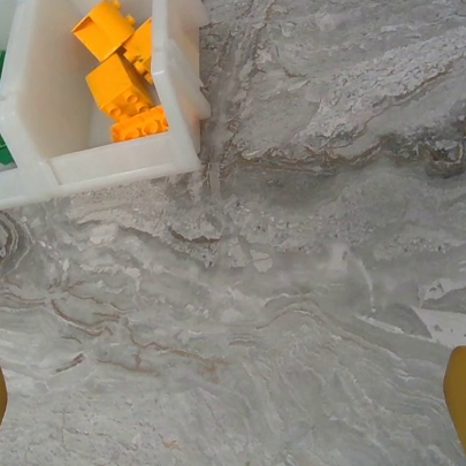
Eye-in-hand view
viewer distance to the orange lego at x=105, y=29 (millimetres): 338
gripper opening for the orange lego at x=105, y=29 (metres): 0.04
